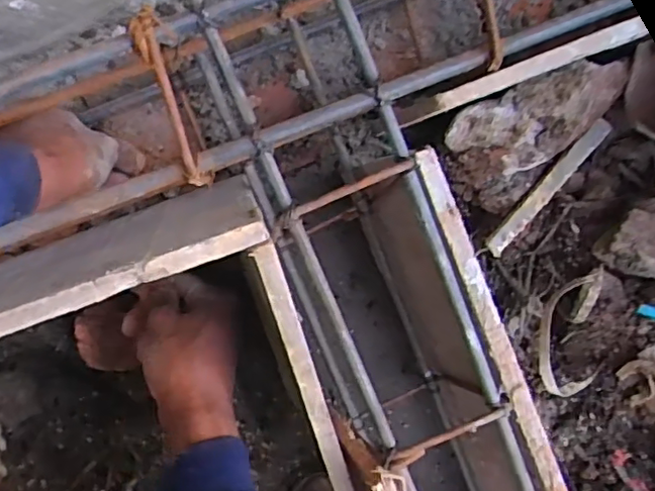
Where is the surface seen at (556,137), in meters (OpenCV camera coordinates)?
(0.172, -0.081, 0.470)

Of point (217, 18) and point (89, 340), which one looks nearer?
point (217, 18)

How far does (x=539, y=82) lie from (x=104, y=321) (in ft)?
1.289

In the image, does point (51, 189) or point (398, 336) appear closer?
point (51, 189)

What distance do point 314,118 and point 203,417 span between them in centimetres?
19.9

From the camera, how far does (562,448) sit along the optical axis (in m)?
0.586

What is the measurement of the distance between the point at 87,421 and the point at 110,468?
1.74 inches

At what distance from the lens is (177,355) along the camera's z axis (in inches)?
16.16

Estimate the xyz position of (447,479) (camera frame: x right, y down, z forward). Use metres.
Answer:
(0.106, 0.208, 0.554)

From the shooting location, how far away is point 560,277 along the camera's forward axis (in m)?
0.524

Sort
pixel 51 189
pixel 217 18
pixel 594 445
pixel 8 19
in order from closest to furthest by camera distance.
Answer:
1. pixel 217 18
2. pixel 51 189
3. pixel 8 19
4. pixel 594 445

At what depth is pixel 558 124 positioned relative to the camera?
46.2 cm

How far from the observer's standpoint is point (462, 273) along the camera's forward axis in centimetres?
38.2

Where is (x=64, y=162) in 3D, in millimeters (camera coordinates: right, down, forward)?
(-161, -51, 383)

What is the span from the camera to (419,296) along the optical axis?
479 millimetres

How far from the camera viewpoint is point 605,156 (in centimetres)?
57.9

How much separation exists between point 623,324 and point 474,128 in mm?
210

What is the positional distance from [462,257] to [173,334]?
0.197 meters

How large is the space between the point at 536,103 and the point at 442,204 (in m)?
0.145

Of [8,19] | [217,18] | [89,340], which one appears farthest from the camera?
[89,340]

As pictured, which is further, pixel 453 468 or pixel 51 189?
pixel 453 468

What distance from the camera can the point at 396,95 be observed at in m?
0.343

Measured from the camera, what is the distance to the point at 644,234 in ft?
1.614
